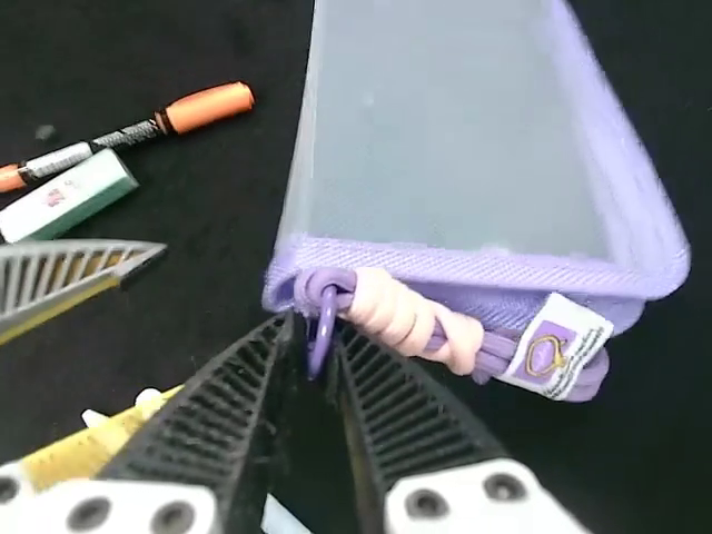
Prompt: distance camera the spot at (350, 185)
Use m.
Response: 0.245

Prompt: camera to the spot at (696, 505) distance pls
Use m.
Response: 0.227

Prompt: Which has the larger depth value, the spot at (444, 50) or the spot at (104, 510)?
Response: spot at (444, 50)

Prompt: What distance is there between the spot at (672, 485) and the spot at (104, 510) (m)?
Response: 0.250

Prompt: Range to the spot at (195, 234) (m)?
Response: 0.248

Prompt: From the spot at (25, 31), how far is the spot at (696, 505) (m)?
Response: 0.404

